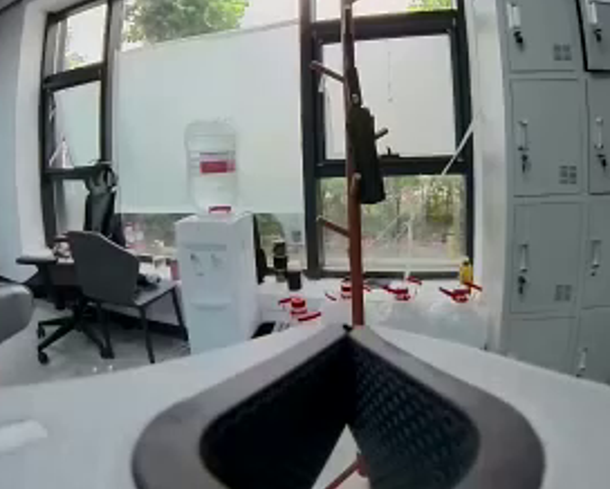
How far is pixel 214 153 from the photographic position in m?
1.540

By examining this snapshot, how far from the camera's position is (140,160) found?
7.862 ft

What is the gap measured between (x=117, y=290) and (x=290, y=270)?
909 millimetres

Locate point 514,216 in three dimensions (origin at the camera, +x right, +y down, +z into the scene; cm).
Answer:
(73.1, -7.2, 105.8)

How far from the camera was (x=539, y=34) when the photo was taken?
2.798 ft

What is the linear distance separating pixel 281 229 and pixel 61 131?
2.270m

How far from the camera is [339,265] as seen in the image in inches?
83.05

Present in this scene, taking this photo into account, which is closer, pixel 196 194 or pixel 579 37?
pixel 579 37

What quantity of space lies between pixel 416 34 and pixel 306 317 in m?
1.586

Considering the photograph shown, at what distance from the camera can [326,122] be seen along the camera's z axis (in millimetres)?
1881

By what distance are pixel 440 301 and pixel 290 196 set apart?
1.086m

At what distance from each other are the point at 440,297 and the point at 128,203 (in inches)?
90.15

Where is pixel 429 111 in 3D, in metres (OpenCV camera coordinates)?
(0.683, -0.721, 1.680)

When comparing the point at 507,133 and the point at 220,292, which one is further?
the point at 220,292

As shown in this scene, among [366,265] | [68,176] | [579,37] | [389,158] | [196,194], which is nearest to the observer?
[579,37]

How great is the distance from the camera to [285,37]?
6.013 ft

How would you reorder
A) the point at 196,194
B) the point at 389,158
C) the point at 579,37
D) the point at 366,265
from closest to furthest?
the point at 579,37
the point at 196,194
the point at 389,158
the point at 366,265

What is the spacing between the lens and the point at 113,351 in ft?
6.618

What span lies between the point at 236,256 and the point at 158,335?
105.8cm

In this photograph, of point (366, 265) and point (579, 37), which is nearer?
point (579, 37)

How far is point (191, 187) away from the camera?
1607 mm

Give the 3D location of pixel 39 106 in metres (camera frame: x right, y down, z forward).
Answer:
(-2.451, -1.092, 2.551)

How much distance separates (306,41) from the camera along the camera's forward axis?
1.738m
